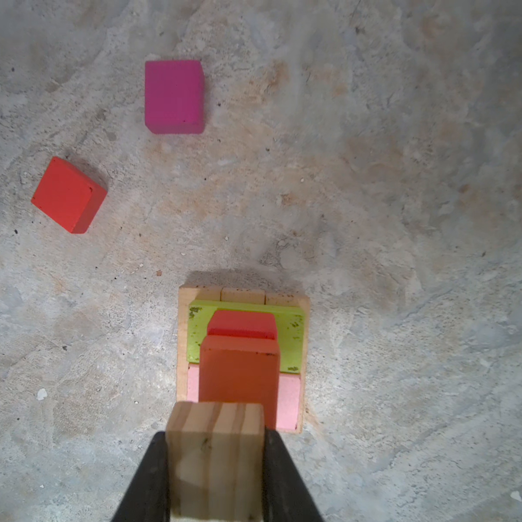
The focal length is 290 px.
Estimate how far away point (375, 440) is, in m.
0.180
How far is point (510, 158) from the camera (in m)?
0.154
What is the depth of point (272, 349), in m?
0.108
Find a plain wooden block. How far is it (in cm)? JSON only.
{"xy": [214, 432], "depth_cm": 8.6}
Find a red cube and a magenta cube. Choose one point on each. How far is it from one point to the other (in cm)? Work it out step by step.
Red cube: pixel (69, 196), depth: about 16.9 cm
Magenta cube: pixel (173, 77), depth: about 15.4 cm
Difference in the image plane: about 8.3 cm
Depth difference = 16.9 - 15.4 = 1.5 cm
Straight-line distance = sqrt(difference in the image plane^2 + depth difference^2) = sqrt(8.3^2 + 1.5^2) = 8.4 cm
